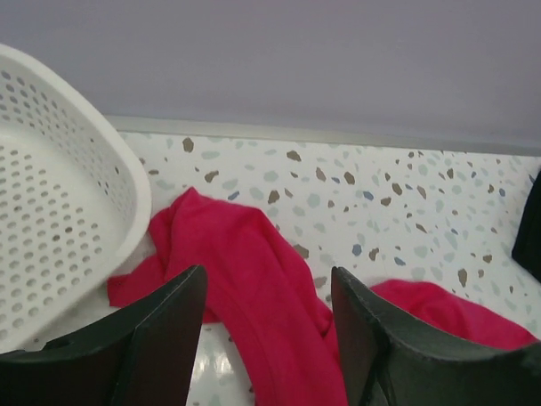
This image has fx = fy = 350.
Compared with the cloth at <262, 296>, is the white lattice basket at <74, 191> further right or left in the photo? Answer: Left
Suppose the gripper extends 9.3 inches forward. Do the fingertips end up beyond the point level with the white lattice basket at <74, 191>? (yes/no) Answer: Yes
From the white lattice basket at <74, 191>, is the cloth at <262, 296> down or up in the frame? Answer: Down
